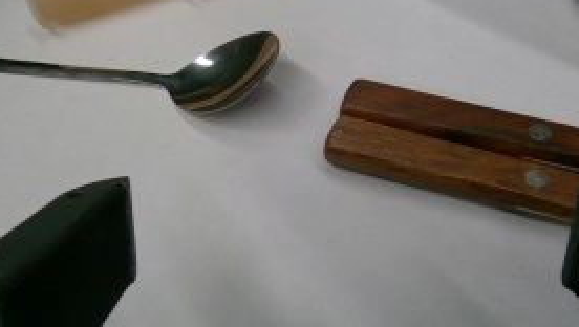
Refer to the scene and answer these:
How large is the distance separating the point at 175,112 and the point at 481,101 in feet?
0.359

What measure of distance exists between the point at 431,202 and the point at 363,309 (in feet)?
0.125

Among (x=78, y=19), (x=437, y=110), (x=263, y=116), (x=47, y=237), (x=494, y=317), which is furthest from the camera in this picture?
(x=78, y=19)

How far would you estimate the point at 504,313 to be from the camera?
0.114 meters

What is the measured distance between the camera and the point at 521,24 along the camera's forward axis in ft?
0.567

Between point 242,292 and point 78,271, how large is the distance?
65 mm

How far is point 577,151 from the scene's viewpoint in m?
0.127

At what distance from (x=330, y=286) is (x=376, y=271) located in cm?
1.3

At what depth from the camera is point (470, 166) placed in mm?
130

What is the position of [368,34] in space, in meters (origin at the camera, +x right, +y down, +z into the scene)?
(0.032, -0.052, 0.181)

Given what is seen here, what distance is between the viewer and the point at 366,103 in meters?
0.146

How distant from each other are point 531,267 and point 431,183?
0.034m

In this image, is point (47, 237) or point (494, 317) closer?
point (47, 237)

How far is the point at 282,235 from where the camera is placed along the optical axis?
13.5 centimetres

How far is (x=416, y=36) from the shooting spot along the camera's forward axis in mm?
176

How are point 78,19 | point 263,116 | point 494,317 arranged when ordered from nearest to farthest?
point 494,317
point 263,116
point 78,19

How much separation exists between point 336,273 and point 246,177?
44 mm

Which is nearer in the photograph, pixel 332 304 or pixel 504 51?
pixel 332 304

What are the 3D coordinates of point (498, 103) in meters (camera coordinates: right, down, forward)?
(0.071, -0.020, 0.152)

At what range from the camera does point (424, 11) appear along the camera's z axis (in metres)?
0.184

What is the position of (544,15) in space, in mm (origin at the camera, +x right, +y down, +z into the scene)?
(100, -58, 174)

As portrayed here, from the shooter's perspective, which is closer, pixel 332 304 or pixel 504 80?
pixel 332 304

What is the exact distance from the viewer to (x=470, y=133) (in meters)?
0.134
